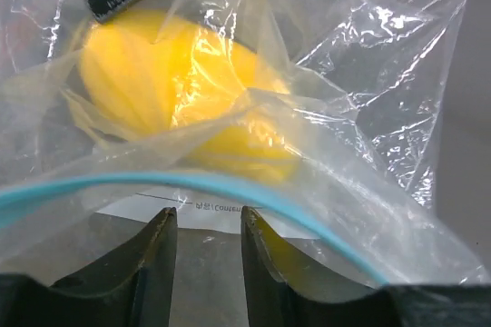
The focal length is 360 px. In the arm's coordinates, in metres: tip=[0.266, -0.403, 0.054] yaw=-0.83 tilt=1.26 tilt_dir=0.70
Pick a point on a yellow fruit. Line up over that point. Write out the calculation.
Yellow fruit: pixel (173, 70)
Going straight down, the gripper lands at: (201, 233)
Error right in the picture ≈ -0.016 m
Error up in the picture ≈ 0.067 m
Picture right, in the arm's axes = (cos(yaw), sin(yaw)) = (cos(-0.83), sin(-0.83)) = (0.675, -0.738)
Picture up, in the arm's axes = (-sin(yaw), cos(yaw)) = (0.738, 0.675)
Move = error right × picture right + error up × picture up = -0.016 × (0.675, -0.738) + 0.067 × (0.738, 0.675) = (0.039, 0.057) m
Goal = tip + move = (0.266, -0.403) + (0.039, 0.057) = (0.305, -0.346) m
Distance to move = √(0.039² + 0.057²) = 0.069 m
Lined up before moving (within 0.02 m)? 0.069 ≥ 0.02, so no
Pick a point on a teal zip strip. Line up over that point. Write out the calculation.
Teal zip strip: pixel (46, 198)
Going straight down, the gripper lands at: (201, 233)
Error right in the picture ≈ -0.075 m
Error up in the picture ≈ 0.013 m
Picture right, in the arm's axes = (cos(yaw), sin(yaw)) = (cos(-0.83), sin(-0.83)) = (0.675, -0.738)
Picture up, in the arm's axes = (-sin(yaw), cos(yaw)) = (0.738, 0.675)
Move = error right × picture right + error up × picture up = -0.075 × (0.675, -0.738) + 0.013 × (0.738, 0.675) = (-0.041, 0.064) m
Goal = tip + move = (0.266, -0.403) + (-0.041, 0.064) = (0.225, -0.339) m
Distance to move = √((-0.041)² + 0.064²) = 0.076 m
Lined up before moving (within 0.02 m)? 0.076 ≥ 0.02, so no
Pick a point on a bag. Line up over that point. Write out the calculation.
Bag: pixel (364, 61)
Going straight down, the gripper lands at: (201, 233)
Error right in the picture ≈ 0.100 m
Error up in the picture ≈ 0.106 m
Picture right, in the arm's axes = (cos(yaw), sin(yaw)) = (cos(-0.83), sin(-0.83)) = (0.675, -0.738)
Picture up, in the arm's axes = (-sin(yaw), cos(yaw)) = (0.738, 0.675)
Move = error right × picture right + error up × picture up = 0.100 × (0.675, -0.738) + 0.106 × (0.738, 0.675) = (0.146, -0.002) m
Goal = tip + move = (0.266, -0.403) + (0.146, -0.002) = (0.412, -0.405) m
Distance to move = √(0.146² + (-0.002)²) = 0.146 m
Lined up before moving (within 0.02 m)? 0.146 ≥ 0.02, so no
